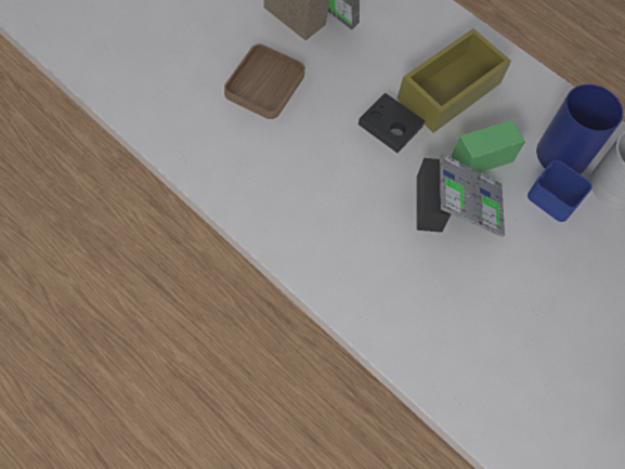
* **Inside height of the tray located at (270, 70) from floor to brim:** 1.3 cm
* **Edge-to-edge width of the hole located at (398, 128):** 2.3 cm
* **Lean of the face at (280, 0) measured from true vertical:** 0°
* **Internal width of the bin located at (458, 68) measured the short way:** 6.6 cm
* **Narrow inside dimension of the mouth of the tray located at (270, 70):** 8.6 cm
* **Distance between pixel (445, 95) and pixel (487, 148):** 14.0 cm
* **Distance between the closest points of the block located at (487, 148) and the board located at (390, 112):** 6.1 cm
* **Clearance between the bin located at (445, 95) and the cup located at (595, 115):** 10.8 cm
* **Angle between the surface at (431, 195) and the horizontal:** 0°
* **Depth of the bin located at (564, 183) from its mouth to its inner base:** 3.9 cm
